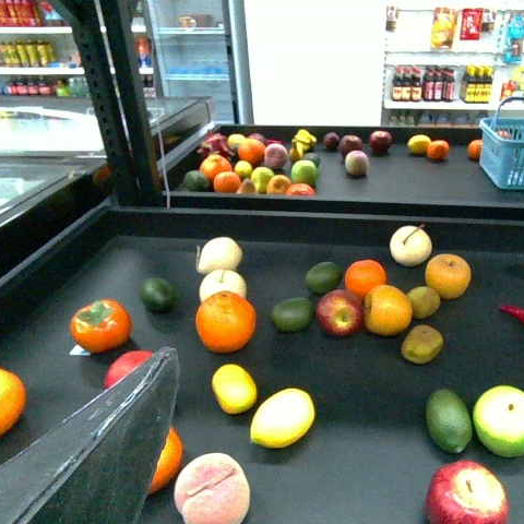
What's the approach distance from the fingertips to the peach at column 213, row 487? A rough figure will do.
The peach at column 213, row 487: 8 inches.

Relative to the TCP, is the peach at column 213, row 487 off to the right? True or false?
false

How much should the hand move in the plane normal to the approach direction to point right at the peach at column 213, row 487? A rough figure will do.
Move the gripper 5 inches left and 14 inches down.

